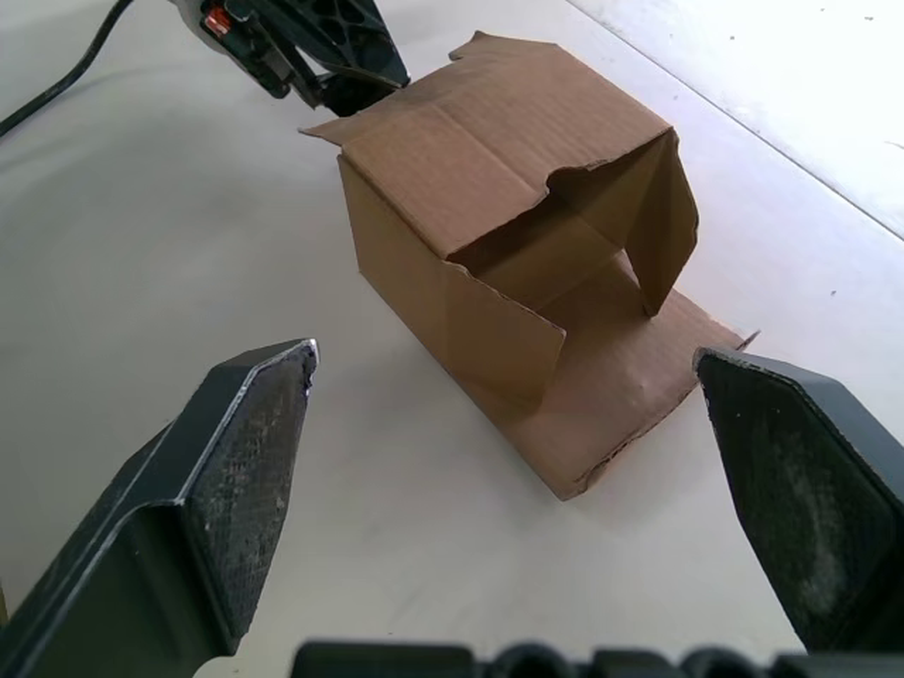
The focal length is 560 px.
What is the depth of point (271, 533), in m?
0.081
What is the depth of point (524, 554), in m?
0.177
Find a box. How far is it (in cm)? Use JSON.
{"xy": [523, 325], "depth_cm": 16.8}
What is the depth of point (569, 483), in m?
0.189
